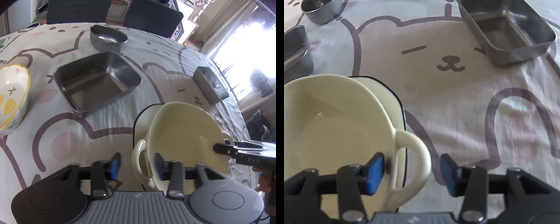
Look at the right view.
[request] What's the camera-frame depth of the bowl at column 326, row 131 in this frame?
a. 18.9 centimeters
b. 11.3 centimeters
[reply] a
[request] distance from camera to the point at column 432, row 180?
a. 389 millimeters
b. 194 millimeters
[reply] b
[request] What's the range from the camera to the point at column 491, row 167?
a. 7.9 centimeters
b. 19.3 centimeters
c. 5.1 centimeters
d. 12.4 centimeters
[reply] b
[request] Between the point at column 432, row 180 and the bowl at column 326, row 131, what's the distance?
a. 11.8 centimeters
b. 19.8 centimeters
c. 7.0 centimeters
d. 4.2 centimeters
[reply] a
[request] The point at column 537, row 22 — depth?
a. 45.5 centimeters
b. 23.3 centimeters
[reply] b
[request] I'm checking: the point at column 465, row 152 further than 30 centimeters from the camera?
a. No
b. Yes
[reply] a
